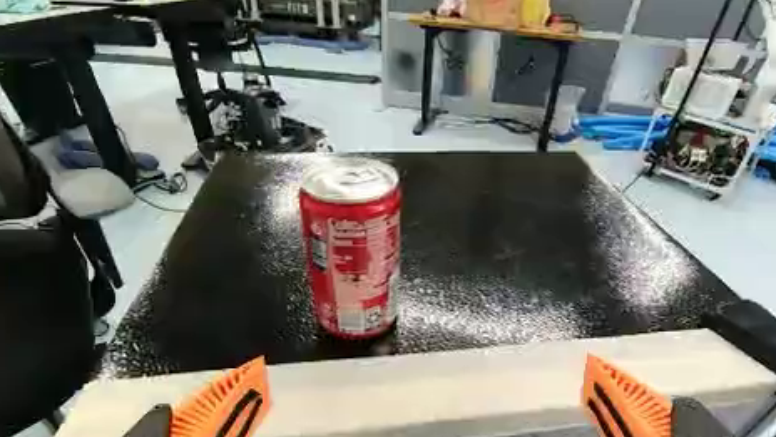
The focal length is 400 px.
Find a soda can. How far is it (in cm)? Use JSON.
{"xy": [353, 246], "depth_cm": 21.9}
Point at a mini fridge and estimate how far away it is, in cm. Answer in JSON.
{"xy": [527, 246], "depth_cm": 36.8}
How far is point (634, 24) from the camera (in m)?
2.659
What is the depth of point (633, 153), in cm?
292.0
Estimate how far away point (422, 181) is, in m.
0.463
